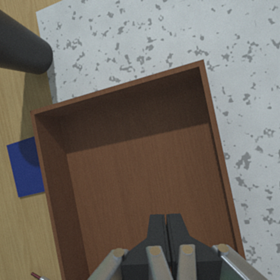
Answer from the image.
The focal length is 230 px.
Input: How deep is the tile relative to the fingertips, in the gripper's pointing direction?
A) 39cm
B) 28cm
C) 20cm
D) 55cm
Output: C
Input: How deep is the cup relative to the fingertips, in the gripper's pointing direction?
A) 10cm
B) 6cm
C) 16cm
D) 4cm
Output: C
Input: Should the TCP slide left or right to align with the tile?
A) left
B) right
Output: A
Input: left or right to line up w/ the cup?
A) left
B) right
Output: A
